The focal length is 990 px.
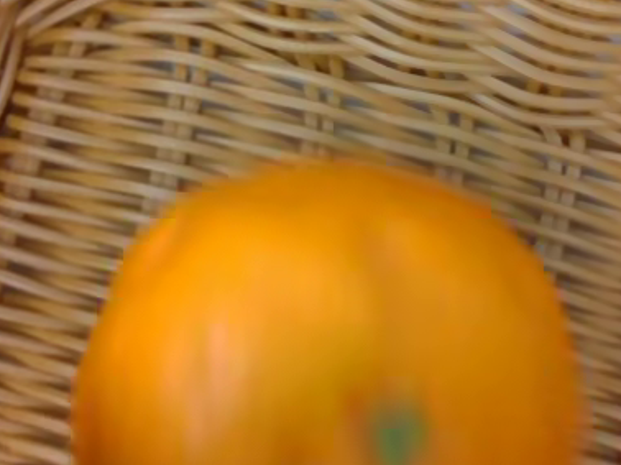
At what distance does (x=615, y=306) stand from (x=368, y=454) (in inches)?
3.60

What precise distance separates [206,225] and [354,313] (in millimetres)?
30

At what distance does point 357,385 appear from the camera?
149 millimetres

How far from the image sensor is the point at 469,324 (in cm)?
15.6

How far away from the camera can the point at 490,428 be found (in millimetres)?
155

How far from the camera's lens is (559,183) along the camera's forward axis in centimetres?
21.7

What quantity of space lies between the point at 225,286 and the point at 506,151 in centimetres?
8.7

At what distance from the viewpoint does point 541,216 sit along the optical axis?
0.217 metres

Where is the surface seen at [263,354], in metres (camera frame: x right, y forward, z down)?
(-0.007, 0.150, 0.018)

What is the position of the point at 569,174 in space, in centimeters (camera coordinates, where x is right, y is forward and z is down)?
(5.7, 21.7, -1.3)

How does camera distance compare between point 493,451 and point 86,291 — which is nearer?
point 493,451

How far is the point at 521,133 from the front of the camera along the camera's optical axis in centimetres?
21.6

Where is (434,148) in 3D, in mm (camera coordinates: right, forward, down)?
(27, 216, -18)

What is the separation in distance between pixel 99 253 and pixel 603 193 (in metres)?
0.110

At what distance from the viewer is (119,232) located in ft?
0.698

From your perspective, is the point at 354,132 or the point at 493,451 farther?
the point at 354,132

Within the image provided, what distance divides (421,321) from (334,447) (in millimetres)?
23

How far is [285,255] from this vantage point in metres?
0.155

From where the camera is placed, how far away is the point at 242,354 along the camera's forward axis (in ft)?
0.494

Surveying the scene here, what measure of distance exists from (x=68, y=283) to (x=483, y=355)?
0.096 meters
